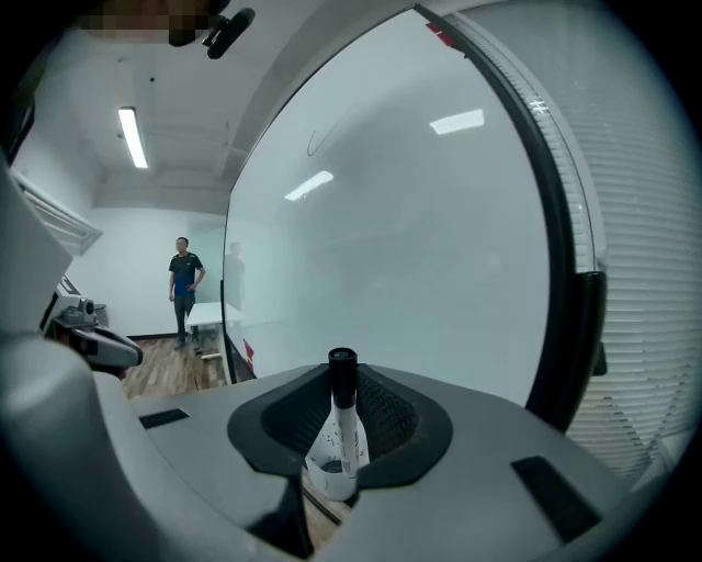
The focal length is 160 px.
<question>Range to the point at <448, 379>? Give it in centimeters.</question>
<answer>About 11.0 centimeters.</answer>
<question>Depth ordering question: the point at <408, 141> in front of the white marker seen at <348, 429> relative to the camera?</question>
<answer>Nope.</answer>
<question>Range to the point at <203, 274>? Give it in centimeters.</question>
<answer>About 213.2 centimeters.</answer>
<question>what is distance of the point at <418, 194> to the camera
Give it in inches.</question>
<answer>About 5.0 inches.</answer>
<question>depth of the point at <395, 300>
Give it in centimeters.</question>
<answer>About 14.5 centimeters.</answer>
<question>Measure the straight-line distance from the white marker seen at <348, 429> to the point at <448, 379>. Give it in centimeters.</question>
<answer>About 8.7 centimeters.</answer>
